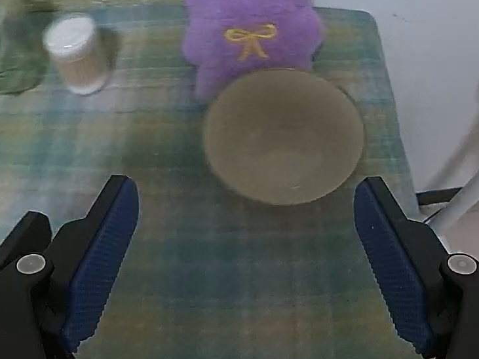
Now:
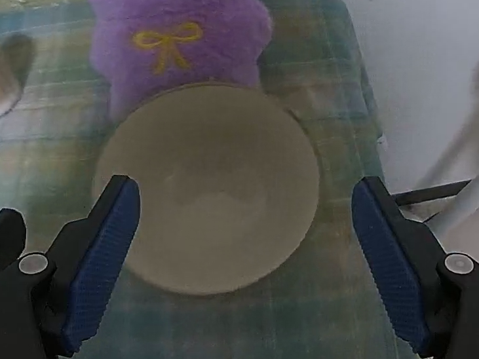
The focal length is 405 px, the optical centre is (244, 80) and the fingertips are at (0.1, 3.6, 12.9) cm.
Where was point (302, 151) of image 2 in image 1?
[352, 121]
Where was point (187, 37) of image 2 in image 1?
[266, 35]
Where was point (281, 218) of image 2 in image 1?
[333, 166]
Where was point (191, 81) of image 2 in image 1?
[271, 67]
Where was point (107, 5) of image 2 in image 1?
[203, 8]
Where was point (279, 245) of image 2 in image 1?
[330, 182]
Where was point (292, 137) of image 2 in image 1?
[346, 110]
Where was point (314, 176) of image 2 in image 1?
[360, 139]
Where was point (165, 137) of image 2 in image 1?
[251, 106]
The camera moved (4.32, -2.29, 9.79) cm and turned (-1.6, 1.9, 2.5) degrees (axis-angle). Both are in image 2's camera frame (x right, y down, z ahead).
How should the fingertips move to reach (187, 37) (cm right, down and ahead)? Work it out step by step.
Match in image 1: (266, 35)
Lens distortion: small
Corrected for the turn = (266, 35) rotated by (1.6, -1.9, -2.5) degrees = (250, 23)
Disparity in x = 250 - 187 = 63 px
Pixels from centre = 250 - 244 = 6 px
Depth = (focal length · move right - pixels from centre · move ahead) / disparity = (405 · 4.32 - 6 · 9.79) / 63 = (1749.6 - 58.74) / 63 = 1690.86 / 63 = 26.8 cm
Right of the camera = (x - centre x) · depth / focal length = (187 - 244) · 26.8 / 405 = -3.8 cm
Down from the camera = (y - centre y) · depth / focal length = (37 - 80) · 26.8 / 405 = -2.8 cm
From the fingertips = (right, down, depth) - fingertips = (-3.8, -2.8, 26.8) - (0.1, 3.6, 12.9) = (-3.9, -6.4, 13.9) cm
Between the fingers? no
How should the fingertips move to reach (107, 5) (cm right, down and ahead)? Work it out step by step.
Match in image 1: (203, 8)
Lens distortion: too large to triangulate
Depth ≈ 26.7 cm
Right of the camera ≈ -9.6 cm
Down from the camera ≈ -5.2 cm
From the fingertips = (right, down, depth) - fingertips = (-9.6, -5.2, 26.7) - (0.1, 3.6, 12.9) = (-9.7, -8.8, 13.8) cm
Between the fingers? no
